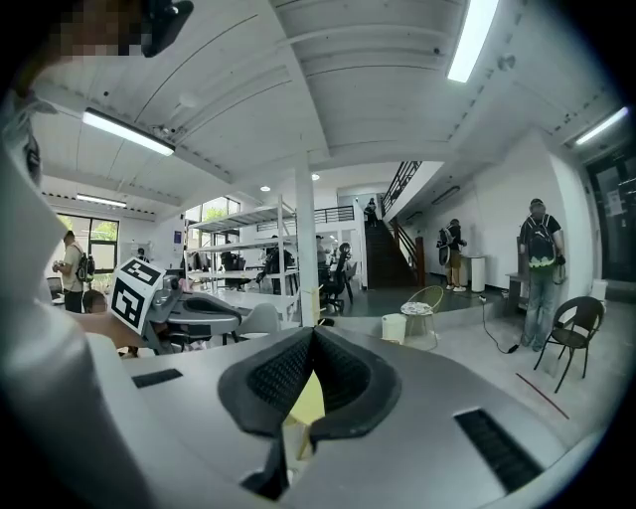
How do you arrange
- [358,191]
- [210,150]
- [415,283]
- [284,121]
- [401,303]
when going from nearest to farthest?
[284,121], [210,150], [401,303], [415,283], [358,191]

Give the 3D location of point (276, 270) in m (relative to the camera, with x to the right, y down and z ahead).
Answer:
(-0.477, 0.226, 1.729)

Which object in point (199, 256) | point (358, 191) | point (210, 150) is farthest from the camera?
point (358, 191)

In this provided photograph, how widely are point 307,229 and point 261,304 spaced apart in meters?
1.211

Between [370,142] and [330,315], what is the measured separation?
2747 mm

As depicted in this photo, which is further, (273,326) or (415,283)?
(415,283)

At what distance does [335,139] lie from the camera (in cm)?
189.3

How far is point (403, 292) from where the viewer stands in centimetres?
301.6

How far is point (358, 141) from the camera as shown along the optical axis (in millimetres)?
1923

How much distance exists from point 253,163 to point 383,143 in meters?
2.155

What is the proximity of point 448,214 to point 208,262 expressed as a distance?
8.576m

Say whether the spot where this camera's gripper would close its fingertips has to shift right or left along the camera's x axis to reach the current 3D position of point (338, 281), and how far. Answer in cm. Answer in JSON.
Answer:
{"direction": "right", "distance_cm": 34.9}

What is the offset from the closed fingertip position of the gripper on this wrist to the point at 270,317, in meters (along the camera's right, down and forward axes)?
(-0.399, 0.523, 1.115)

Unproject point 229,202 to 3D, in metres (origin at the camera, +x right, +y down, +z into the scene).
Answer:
(-4.616, -2.592, 7.011)

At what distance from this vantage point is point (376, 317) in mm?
2014

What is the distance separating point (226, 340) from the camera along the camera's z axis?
105.9cm

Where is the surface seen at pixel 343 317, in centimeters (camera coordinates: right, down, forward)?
(38.9, 98.5, 212.3)

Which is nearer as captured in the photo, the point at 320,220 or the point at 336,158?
the point at 336,158

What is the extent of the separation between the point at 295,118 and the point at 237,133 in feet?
2.658

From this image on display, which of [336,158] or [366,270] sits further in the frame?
[366,270]

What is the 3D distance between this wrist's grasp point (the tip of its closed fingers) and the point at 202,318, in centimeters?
17.0

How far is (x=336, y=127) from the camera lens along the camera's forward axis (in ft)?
5.438

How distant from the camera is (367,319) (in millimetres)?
2042

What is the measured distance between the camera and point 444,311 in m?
1.766

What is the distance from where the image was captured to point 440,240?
2897 mm

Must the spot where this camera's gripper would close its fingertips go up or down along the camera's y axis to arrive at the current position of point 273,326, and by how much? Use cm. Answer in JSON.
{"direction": "down", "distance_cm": 57.3}

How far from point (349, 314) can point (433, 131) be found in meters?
3.047
